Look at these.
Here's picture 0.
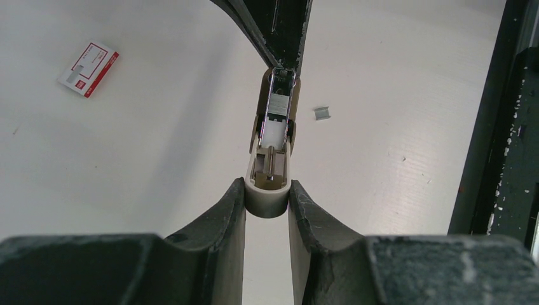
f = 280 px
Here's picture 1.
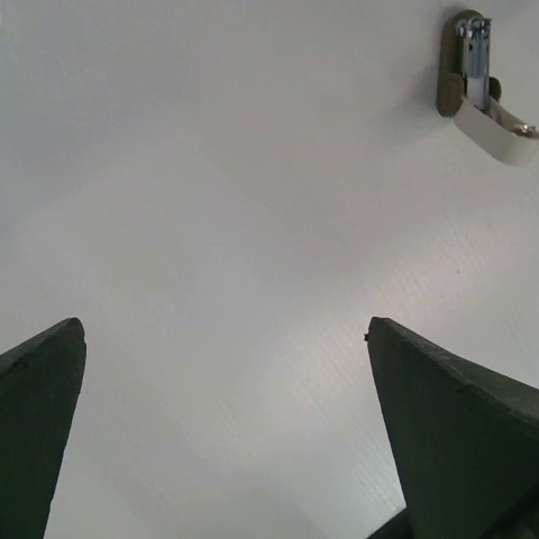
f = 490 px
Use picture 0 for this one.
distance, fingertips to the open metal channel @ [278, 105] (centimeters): 5.4
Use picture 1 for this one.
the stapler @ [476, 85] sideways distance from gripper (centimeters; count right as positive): 14.9
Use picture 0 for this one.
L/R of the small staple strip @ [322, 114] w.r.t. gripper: right
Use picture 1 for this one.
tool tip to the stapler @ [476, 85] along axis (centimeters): 18.8
